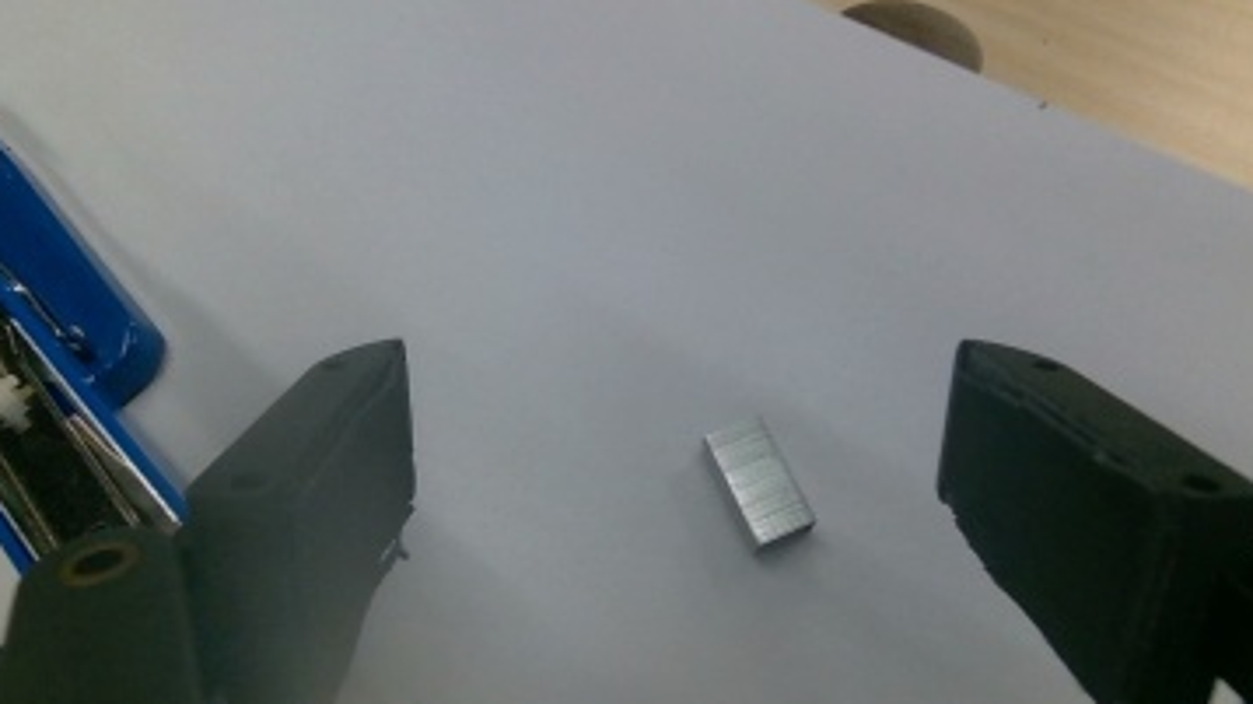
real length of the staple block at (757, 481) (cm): 2.4
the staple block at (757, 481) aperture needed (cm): 1.2
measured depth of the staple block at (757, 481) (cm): 14.9
